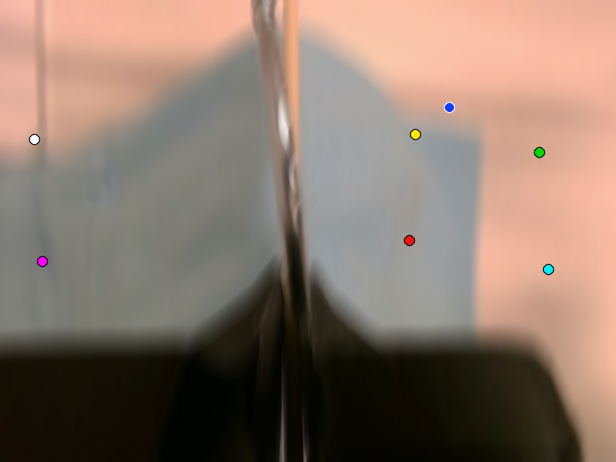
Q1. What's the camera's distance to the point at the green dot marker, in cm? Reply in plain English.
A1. The camera sees the point at the green dot marker at a depth of 41.2 centimetres.

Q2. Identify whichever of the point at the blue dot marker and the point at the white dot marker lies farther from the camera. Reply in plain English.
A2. Of the point at the blue dot marker and the point at the white dot marker, the more distant from the viewpoint is the point at the blue dot marker.

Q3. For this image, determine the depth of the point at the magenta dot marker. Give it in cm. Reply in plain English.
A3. The point at the magenta dot marker lies at roughly 28.2 centimetres from the camera.

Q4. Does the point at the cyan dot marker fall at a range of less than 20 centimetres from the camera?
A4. nope

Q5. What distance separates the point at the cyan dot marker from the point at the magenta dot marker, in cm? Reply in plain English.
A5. The actual distance between the point at the cyan dot marker and the point at the magenta dot marker is close to 46.6 centimetres.

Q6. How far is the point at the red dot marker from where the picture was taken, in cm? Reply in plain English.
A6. The point at the red dot marker appears at a camera distance of 34.9 centimetres.

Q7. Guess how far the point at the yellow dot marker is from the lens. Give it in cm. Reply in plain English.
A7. The distance between the camera and the point at the yellow dot marker comes out to 37.1 centimetres.

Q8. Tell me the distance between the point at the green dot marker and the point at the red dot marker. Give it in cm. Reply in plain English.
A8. The 3D distance between the point at the green dot marker and the point at the red dot marker comes to 19.7 centimetres.

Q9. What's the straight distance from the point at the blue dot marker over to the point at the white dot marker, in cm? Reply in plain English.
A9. The point at the blue dot marker and the point at the white dot marker are 37.7 centimetres apart.

